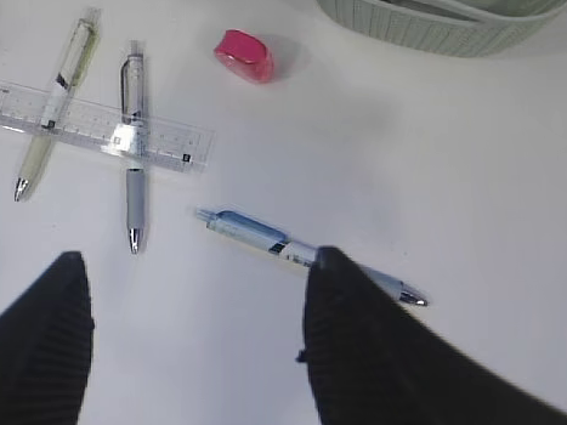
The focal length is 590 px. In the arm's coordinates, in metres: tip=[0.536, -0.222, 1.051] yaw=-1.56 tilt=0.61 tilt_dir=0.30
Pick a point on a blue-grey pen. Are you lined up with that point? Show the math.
Blue-grey pen: pixel (230, 224)
Where the gripper would land if it went straight down: (267, 244)
Error right in the image ~ -0.023 m
Error up in the image ~ 0.012 m
Image right, in the arm's axes = (cos(yaw), sin(yaw)) = (cos(-1.56), sin(-1.56)) = (0.011, -1.000)
Image up, in the arm's axes = (-sin(yaw), cos(yaw)) = (1.000, 0.011)
Move = error right * image right + error up * image up = -0.023 * (0.011, -1.000) + 0.012 * (1.000, 0.011) = (0.012, 0.023) m
Target = tip + move = (0.536, -0.222) + (0.012, 0.023) = (0.548, -0.199) m
Length of the move = sqrt(0.012**2 + 0.023**2) = 0.026 m
Lined up (within 0.02 m)? 0.026 >= 0.02, so no
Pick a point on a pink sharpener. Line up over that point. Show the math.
Pink sharpener: pixel (241, 51)
Where the gripper would land if it went straight down: (267, 244)
Error right in the image ~ -0.013 m
Error up in the image ~ 0.121 m
Image right, in the arm's axes = (cos(yaw), sin(yaw)) = (cos(-1.56), sin(-1.56)) = (0.011, -1.000)
Image up, in the arm's axes = (-sin(yaw), cos(yaw)) = (1.000, 0.011)
Move = error right * image right + error up * image up = -0.013 * (0.011, -1.000) + 0.121 * (1.000, 0.011) = (0.121, 0.014) m
Target = tip + move = (0.536, -0.222) + (0.121, 0.014) = (0.657, -0.208) m
Length of the move = sqrt(0.121**2 + 0.014**2) = 0.122 m
Lined up before moving (within 0.02 m)? 0.122 >= 0.02, so no
